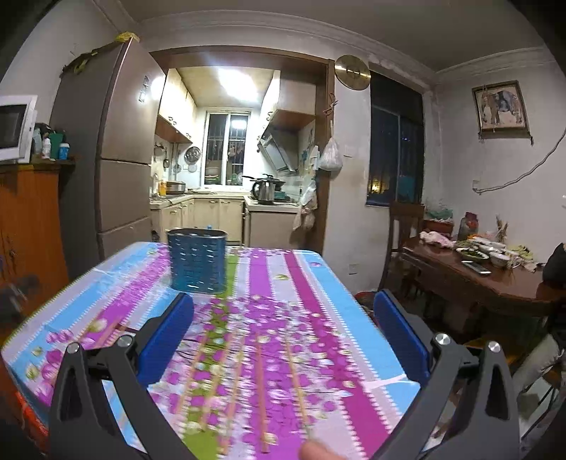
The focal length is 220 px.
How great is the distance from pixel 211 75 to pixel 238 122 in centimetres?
142.1

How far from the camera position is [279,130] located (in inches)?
91.92

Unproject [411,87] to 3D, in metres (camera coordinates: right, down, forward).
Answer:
(1.415, -1.628, 1.687)

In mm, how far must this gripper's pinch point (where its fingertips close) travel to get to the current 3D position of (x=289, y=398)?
211

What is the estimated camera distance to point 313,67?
1.48m

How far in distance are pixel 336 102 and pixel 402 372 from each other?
1791 mm

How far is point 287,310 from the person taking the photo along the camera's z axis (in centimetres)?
45.3

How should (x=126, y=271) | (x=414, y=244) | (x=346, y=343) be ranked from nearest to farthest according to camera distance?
(x=346, y=343) → (x=126, y=271) → (x=414, y=244)

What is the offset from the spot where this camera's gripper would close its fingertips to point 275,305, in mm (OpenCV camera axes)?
(-22, 124, 343)

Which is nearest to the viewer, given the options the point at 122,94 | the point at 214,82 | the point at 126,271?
the point at 126,271

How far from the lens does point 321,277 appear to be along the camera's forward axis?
64.3cm

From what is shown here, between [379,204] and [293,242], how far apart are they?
862 mm

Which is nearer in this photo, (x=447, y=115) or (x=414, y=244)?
(x=414, y=244)

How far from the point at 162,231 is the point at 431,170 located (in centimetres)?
280.0

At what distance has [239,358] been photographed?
0.989ft

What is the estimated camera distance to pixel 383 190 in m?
1.85

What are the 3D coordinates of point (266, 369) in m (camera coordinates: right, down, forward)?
(-0.027, 0.206, 0.283)

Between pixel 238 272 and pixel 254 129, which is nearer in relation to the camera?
pixel 238 272

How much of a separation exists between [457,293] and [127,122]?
1.78 m

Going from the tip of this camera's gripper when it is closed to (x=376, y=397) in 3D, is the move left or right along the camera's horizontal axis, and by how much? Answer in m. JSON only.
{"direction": "right", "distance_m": 0.131}

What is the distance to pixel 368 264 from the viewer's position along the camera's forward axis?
6.219 feet

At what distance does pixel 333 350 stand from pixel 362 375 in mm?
74

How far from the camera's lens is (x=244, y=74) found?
6.771 ft

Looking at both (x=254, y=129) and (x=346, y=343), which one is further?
(x=254, y=129)

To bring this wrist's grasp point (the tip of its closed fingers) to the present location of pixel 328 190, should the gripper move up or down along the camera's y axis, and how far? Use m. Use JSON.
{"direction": "up", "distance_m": 0.374}

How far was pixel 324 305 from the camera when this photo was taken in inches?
18.98

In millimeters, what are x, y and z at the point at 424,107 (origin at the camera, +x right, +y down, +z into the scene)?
(1589, -1434, 1769)
